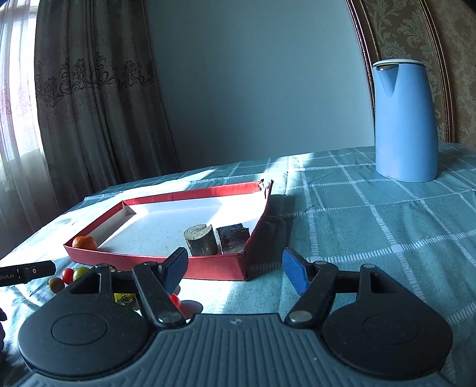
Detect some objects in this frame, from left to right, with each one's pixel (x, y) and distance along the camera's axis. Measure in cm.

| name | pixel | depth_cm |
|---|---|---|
| brown round fruit | [56, 284] | 21.3 |
| red cherry tomato | [67, 274] | 23.5 |
| orange fruit | [85, 242] | 29.5 |
| gray curtain | [103, 124] | 99.4 |
| red and white box | [133, 232] | 36.3 |
| wooden log piece | [200, 239] | 24.3 |
| wooden log piece | [233, 238] | 23.8 |
| blue thermal jug | [406, 135] | 30.2 |

